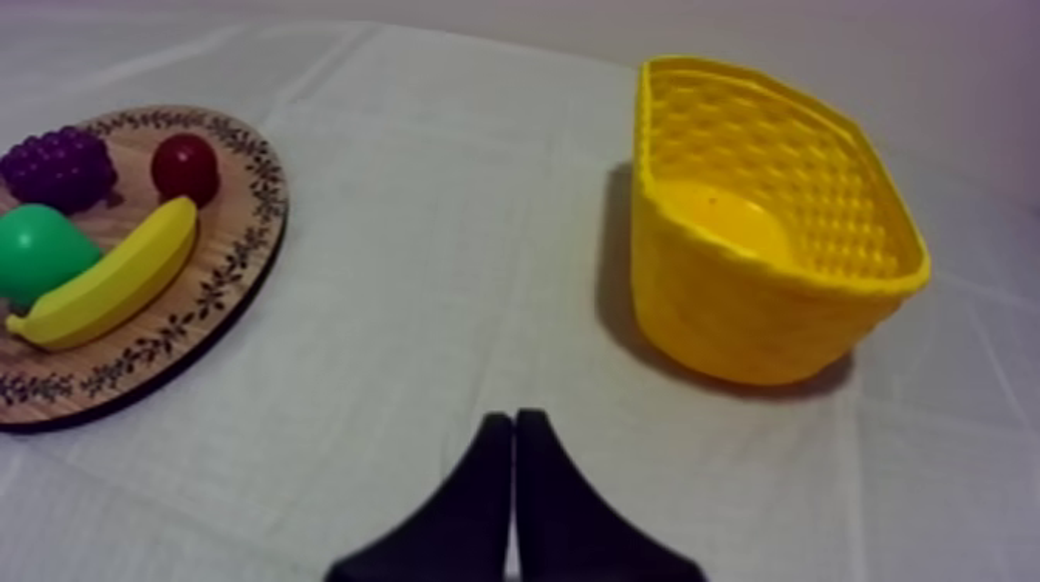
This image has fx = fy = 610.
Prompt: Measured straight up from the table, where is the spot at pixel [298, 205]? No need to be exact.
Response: 0 millimeters.

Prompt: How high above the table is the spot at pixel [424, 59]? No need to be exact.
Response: 0 millimeters.

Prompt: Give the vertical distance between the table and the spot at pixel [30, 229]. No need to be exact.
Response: 53 millimeters.

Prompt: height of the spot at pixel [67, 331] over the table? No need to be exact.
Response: 18 millimeters.

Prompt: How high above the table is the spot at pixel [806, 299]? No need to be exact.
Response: 86 millimeters.

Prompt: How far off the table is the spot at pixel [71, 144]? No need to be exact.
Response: 47 millimeters.

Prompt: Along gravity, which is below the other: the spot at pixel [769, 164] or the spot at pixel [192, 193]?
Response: The spot at pixel [192, 193].

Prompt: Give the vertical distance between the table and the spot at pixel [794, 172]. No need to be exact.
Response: 48 millimeters.

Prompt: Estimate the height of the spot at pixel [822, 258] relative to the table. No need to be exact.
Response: 27 millimeters.

